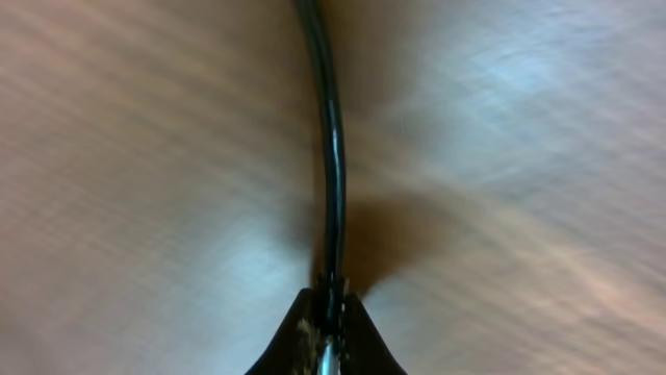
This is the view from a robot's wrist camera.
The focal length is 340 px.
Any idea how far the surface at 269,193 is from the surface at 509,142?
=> About 0.061 meters apart.
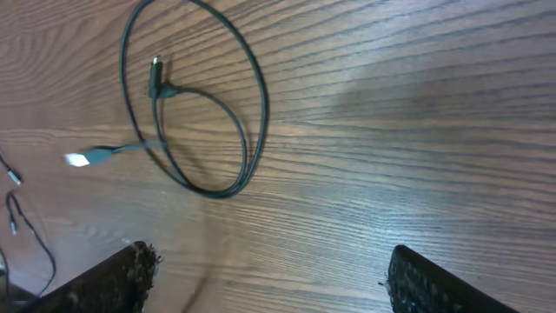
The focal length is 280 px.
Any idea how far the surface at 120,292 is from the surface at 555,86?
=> About 0.228 meters apart.
